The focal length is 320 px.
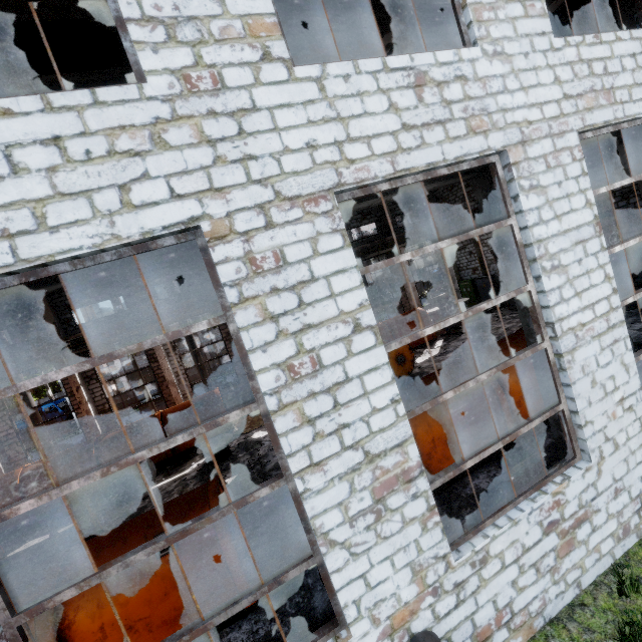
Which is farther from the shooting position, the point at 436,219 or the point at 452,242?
the point at 436,219

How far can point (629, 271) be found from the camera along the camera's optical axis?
15742mm

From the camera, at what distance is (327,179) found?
12.6 ft

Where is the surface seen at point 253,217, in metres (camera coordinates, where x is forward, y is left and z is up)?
(3.57, 0.75, 1.16)

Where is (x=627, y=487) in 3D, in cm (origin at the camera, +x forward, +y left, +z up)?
(548, -523, -283)

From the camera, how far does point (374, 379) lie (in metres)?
4.01

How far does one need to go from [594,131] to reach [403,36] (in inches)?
197

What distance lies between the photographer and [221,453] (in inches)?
526

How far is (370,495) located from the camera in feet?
13.0

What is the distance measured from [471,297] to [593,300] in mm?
20917

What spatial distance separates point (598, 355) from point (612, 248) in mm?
1974

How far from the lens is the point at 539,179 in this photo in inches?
195

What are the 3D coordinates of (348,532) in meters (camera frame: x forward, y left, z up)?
(3.88, -0.33, -2.55)

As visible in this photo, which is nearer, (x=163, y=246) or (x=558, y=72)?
(x=163, y=246)

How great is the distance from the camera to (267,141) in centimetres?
363

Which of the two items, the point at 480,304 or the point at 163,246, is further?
the point at 480,304

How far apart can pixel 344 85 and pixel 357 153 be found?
0.83 m

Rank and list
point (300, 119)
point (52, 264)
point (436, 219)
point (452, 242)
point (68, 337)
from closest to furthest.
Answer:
1. point (52, 264)
2. point (300, 119)
3. point (452, 242)
4. point (68, 337)
5. point (436, 219)

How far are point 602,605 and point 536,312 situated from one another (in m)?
4.51

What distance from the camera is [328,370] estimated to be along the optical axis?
382 cm

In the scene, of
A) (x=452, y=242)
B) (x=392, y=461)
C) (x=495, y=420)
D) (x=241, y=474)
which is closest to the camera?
(x=392, y=461)

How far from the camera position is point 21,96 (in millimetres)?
2934

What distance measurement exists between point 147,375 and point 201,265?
32.6 metres
